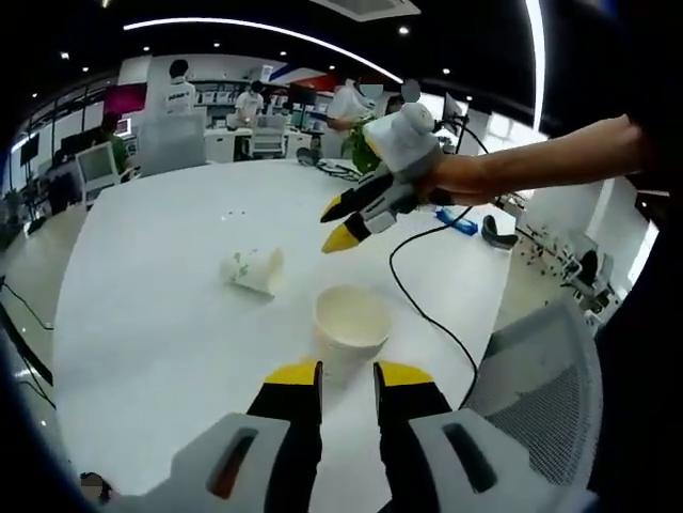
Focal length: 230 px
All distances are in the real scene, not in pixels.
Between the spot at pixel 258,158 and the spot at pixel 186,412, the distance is 312.5cm.
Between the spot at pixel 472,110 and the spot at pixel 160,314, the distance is 616.6cm.
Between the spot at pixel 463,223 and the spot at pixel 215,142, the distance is 275.6cm.
